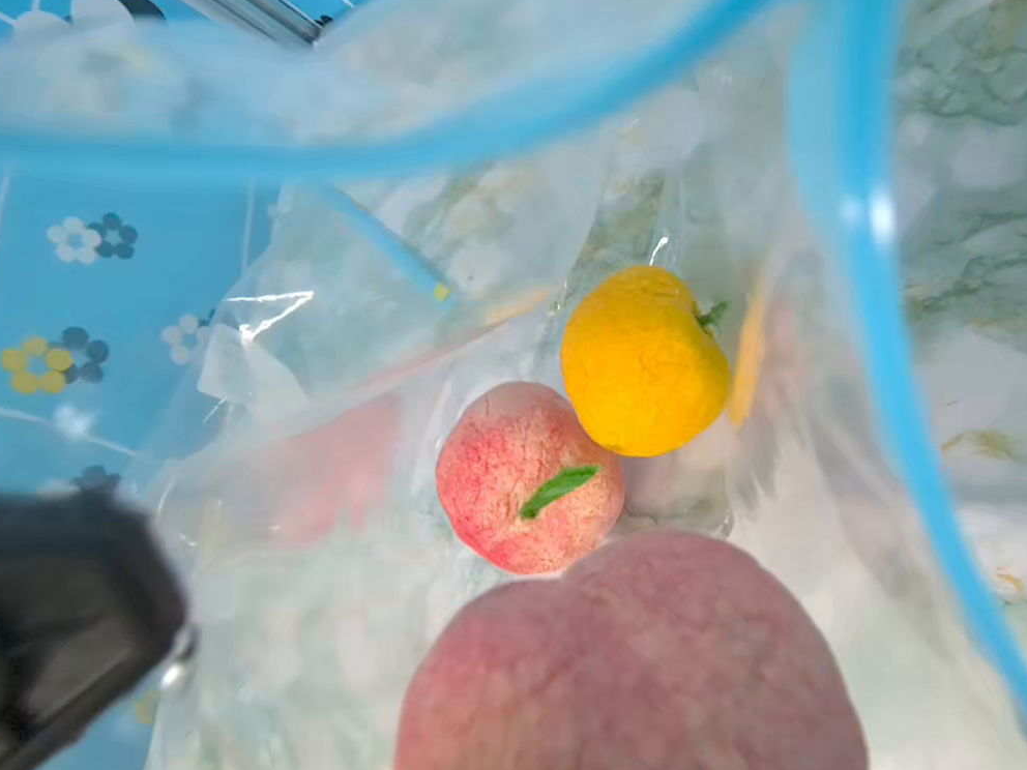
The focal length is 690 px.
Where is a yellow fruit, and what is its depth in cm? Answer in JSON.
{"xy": [645, 365], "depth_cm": 24.9}
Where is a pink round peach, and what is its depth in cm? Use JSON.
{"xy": [528, 485], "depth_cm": 27.9}
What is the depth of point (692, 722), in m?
0.081
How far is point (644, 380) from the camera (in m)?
0.250
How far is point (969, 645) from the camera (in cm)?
22.1
